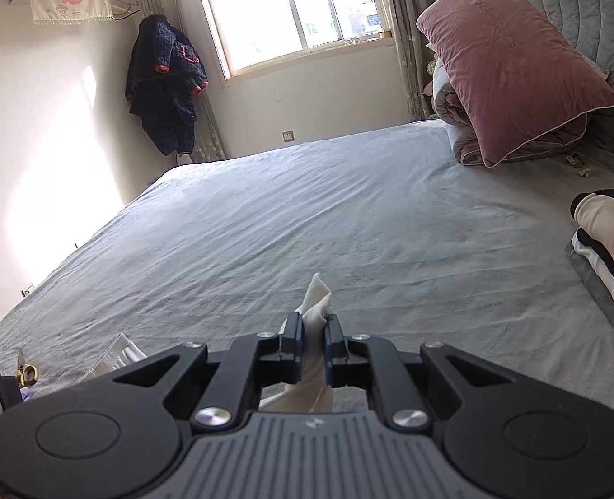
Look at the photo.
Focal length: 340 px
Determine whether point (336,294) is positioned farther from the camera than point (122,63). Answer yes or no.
No

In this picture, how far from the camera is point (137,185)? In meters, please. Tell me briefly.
It's about 2.33 metres away.

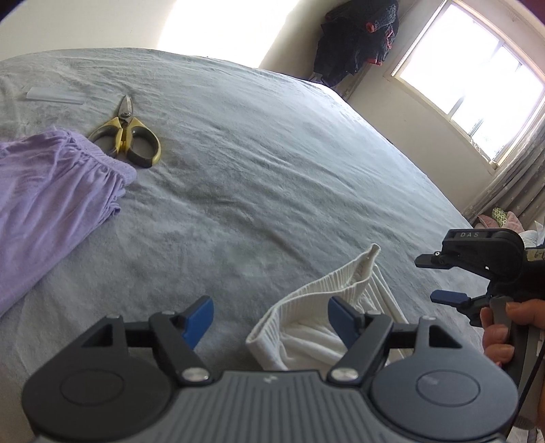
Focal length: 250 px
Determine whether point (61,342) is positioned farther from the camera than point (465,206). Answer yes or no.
No

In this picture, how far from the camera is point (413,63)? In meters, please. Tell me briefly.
It's about 1.77 metres away.

